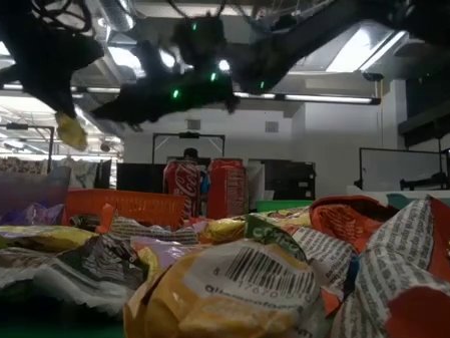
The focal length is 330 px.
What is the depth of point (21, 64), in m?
0.463
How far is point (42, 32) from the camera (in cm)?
46.3
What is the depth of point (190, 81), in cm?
47.6
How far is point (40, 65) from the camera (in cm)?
48.5
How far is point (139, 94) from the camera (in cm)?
42.1
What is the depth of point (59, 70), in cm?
48.0
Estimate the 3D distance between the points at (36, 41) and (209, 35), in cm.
24.4
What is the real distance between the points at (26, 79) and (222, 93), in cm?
29.3
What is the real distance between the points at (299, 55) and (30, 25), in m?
0.375
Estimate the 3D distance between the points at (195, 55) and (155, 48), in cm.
6.6
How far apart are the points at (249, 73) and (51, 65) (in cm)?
28.2
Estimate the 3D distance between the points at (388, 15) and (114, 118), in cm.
42.9
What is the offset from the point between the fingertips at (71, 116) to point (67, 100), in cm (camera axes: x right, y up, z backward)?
0.4, 2.1, 2.3
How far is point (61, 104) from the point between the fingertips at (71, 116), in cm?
3.3
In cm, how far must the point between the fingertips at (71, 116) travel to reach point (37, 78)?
7.4
